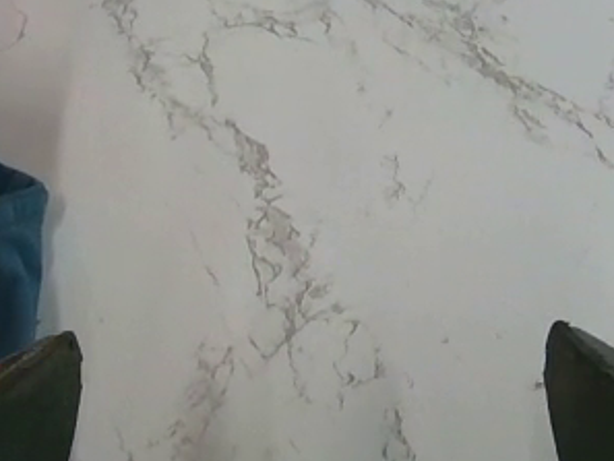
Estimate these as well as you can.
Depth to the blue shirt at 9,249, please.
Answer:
234 mm
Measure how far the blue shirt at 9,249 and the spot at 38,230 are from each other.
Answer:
21 mm
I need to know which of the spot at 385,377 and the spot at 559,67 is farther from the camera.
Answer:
The spot at 559,67
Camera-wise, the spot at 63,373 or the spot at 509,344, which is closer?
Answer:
The spot at 63,373
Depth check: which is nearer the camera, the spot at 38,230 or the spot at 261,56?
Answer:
The spot at 38,230
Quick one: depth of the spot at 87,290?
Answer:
253 mm
